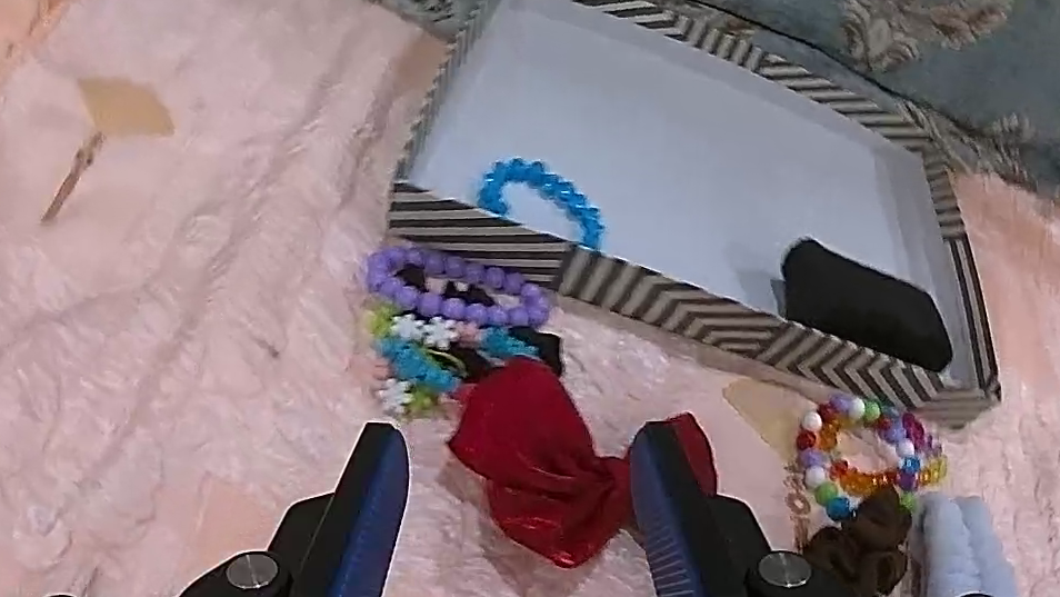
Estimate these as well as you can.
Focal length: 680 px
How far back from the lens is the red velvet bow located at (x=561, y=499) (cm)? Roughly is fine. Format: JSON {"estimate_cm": 22}
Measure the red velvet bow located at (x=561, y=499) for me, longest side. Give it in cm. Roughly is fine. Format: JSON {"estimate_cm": 7}
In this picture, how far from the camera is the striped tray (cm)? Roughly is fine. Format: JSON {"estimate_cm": 30}
